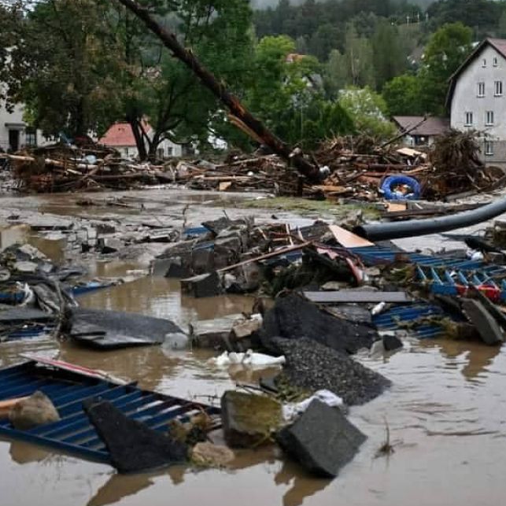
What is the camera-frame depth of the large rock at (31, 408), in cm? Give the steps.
Edges: (11, 423), (53, 403)
True span across the view ~ 28.5 cm
Apparent span = sqrt((53 - 11)**2 + (423 - 403)**2) = 47 px
Focal length ~ 820 px
Depth = focal length * true span / apparent span = 820 * 28.5 / 47 = 497.2 cm
